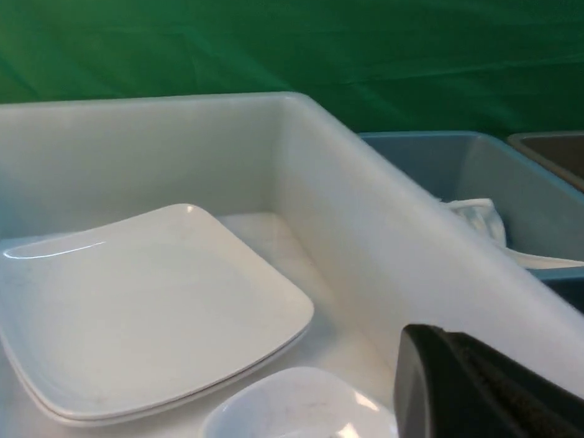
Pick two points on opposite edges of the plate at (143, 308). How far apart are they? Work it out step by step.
Actual span ≈ 24.8 cm
Edge pixels: (4, 349), (281, 275)
Span in the image = √((281 - 4)² + (349 - 275)²) = 287 px
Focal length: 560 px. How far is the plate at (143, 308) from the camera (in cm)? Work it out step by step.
Distance from the camera = focal length × actual span / span in the image = 560 × 24.8 / 287 = 48.4 cm
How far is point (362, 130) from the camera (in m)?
0.69
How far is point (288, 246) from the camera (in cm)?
60.6
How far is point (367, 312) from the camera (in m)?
0.47
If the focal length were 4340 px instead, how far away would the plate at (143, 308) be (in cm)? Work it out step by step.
Distance from the camera = focal length × actual span / span in the image = 4340 × 24.8 / 287 = 375.0 cm
